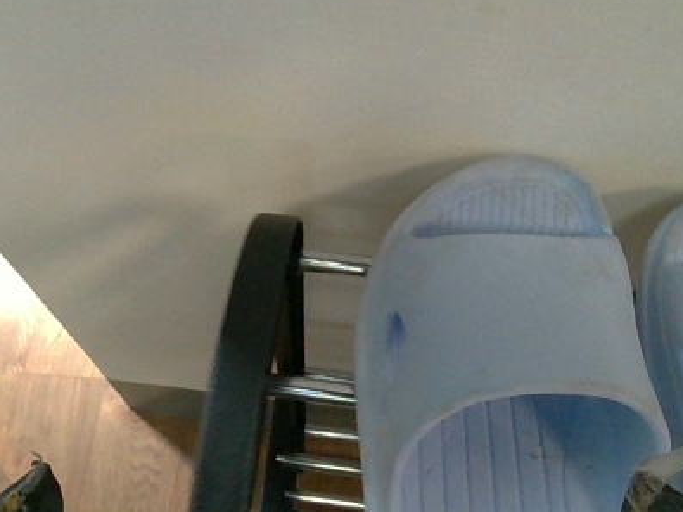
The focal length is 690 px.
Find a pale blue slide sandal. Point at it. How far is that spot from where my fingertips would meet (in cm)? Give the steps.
Where the fingertips would meet: pixel (334, 490), depth ≈ 10.2 cm
Pale blue slide sandal: pixel (510, 417), depth ≈ 26.0 cm
Forward = object depth - fingertip depth = 26.0 - 10.2 = 15.8 cm
Right of the fingertips ≈ 8.0 cm
Down from the fingertips ≈ 0.6 cm
Distance = √(forward² + right² + down²) = √(15.8² + 8.0² + 0.6²) = 17.7 cm
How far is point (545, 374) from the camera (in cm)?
21.6
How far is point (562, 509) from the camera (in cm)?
24.7
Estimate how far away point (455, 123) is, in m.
0.261
